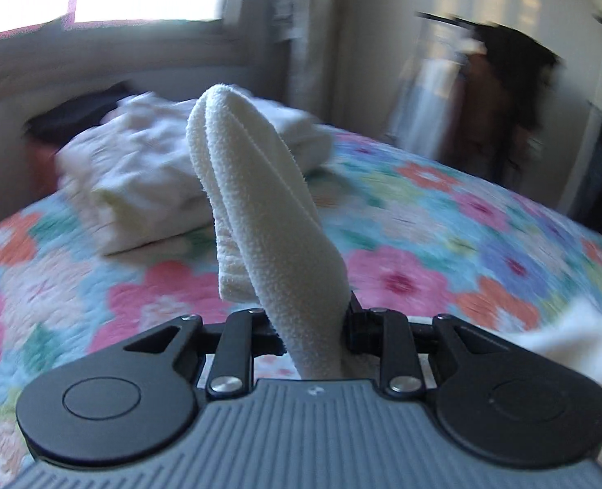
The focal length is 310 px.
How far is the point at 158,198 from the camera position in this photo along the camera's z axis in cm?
36.1

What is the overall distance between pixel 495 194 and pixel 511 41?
0.647m

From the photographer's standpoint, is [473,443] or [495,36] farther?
[495,36]

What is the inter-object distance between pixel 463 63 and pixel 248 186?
1190mm

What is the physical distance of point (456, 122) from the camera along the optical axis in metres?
0.956

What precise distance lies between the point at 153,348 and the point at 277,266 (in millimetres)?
47

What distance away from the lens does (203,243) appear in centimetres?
41.9

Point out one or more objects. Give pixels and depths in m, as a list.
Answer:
- floral quilt (454, 238): 0.504 m
- cream garment (252, 184): 0.093 m

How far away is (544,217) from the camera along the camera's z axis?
0.668 m

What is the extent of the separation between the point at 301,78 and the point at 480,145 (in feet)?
2.532

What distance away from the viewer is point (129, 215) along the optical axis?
33.7 cm

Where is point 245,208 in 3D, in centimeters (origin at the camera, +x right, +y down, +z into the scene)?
(-1.7, -1.1, 9.2)

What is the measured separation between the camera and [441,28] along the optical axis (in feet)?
3.331

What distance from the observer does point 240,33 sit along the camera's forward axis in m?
1.048

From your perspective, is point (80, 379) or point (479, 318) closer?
point (80, 379)

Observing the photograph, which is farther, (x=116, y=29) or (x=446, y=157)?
(x=446, y=157)

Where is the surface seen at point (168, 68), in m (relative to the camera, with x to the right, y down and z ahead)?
(-0.484, -0.624, 0.891)

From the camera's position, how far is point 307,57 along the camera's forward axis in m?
1.104
